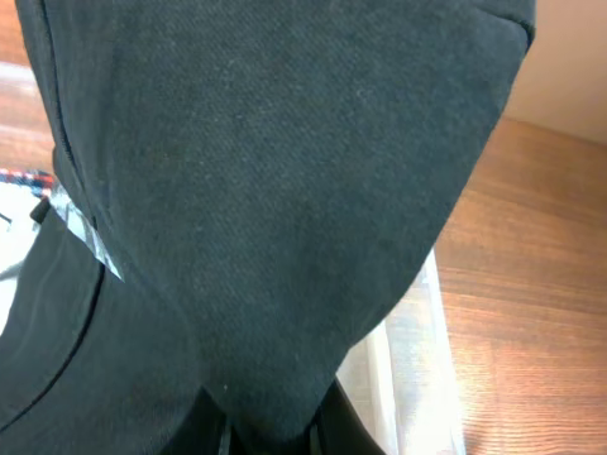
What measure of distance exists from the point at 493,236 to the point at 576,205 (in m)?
0.167

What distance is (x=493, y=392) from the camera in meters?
0.388

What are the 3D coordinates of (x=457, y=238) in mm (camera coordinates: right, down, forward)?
(159, 11, 439)

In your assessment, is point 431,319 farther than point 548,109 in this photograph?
No

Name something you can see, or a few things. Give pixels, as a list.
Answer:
- black cloth (275,190)

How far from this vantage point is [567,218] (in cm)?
52.6

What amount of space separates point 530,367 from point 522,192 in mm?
206

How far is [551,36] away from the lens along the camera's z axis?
0.425 m

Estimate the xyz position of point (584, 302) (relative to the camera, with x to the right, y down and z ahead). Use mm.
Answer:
(318, 85, 483)

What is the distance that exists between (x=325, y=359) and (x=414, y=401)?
168mm

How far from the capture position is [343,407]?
6.8 centimetres

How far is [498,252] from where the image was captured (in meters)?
0.456

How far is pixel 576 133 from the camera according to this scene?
1.964ft

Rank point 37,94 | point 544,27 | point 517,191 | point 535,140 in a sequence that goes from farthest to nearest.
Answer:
point 535,140
point 517,191
point 544,27
point 37,94

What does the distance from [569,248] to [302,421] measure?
540 mm

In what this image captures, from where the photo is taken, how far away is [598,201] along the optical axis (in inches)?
22.28

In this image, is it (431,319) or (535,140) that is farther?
(535,140)

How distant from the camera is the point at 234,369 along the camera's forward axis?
0.222 ft
